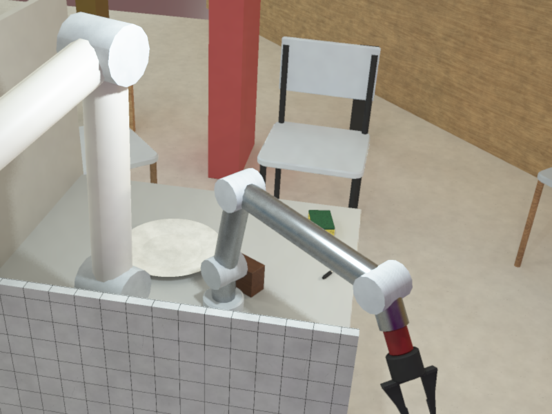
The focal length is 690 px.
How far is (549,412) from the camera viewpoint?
230.7 centimetres

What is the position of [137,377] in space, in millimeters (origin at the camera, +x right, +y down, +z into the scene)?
(-272, 334, 1349)

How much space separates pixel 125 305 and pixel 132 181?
2.666 feet

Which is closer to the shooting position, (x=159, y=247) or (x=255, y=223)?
(x=159, y=247)

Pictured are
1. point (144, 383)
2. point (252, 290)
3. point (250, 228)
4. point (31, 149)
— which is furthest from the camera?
point (250, 228)

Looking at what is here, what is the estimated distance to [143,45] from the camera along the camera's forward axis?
116.9 cm

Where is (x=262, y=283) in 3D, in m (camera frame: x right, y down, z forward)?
(-0.031, 0.179, 1.596)

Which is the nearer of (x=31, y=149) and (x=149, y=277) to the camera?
(x=149, y=277)

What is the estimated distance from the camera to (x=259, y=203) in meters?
1.293

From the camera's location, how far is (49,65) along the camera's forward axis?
3.536 ft

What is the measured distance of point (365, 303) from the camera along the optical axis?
1.158 m

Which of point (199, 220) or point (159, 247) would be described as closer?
point (159, 247)

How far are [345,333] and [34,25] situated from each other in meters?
1.049

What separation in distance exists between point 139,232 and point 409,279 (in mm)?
835

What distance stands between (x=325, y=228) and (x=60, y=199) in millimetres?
742

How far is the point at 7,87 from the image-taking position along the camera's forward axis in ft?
5.090

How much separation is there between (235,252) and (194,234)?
37.5 cm

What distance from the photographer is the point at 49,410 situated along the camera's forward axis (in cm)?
143.9

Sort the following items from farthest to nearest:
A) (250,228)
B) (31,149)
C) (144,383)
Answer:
(250,228), (31,149), (144,383)

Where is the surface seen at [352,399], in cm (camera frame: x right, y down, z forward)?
(25.9, 64.7, 231.2)

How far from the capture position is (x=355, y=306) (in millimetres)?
2742

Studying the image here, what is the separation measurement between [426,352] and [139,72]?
5.714ft

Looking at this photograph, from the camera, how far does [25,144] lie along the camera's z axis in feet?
3.394
